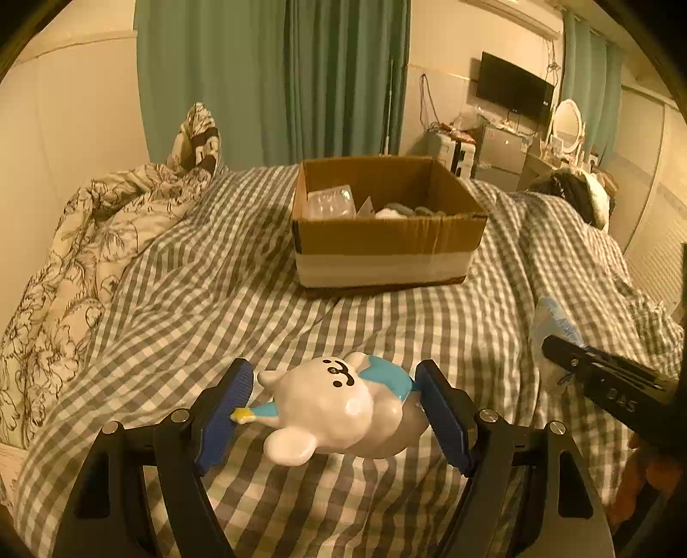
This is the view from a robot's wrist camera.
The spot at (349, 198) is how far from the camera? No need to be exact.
Depth: 0.39 m.
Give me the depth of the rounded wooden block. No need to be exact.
I can't spot any rounded wooden block.
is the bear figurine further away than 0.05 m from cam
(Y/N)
Y.
